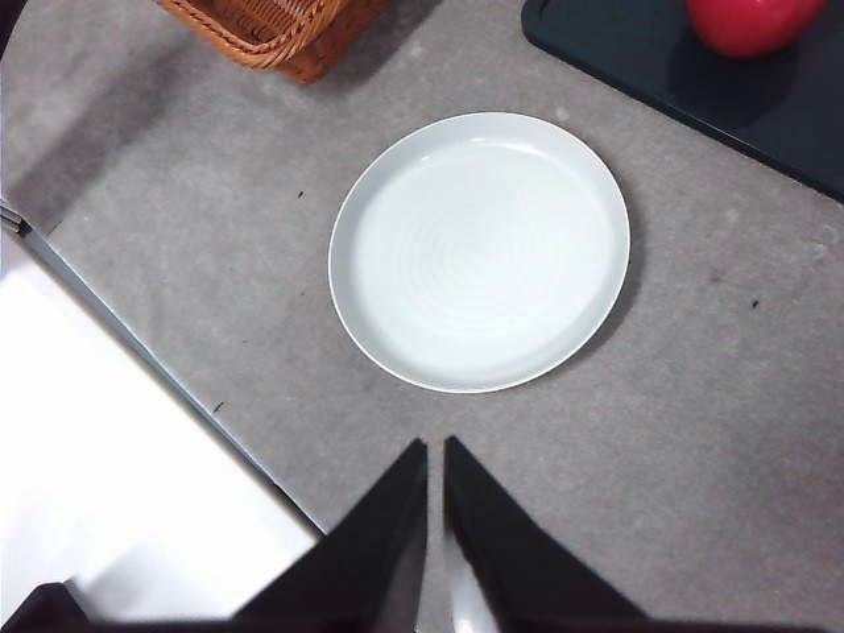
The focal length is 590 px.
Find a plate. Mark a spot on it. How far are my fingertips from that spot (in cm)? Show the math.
Where the fingertips would meet: at (437, 457), depth ≈ 12.3 cm
Plate: at (478, 252), depth ≈ 37.6 cm
Forward = object depth - fingertip depth = 37.6 - 12.3 = 25.3 cm
Right of the fingertips ≈ 2.8 cm
Down from the fingertips ≈ -6.9 cm
Straight-line distance = √(forward² + right² + down²) = √(25.3² + 2.8² + (-6.9)²) = 26.4 cm
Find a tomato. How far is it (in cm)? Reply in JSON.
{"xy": [752, 21], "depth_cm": 32.9}
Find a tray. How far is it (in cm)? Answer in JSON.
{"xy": [660, 67], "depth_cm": 38.4}
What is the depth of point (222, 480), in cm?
37.4
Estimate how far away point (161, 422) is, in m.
0.397
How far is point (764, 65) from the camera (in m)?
0.368
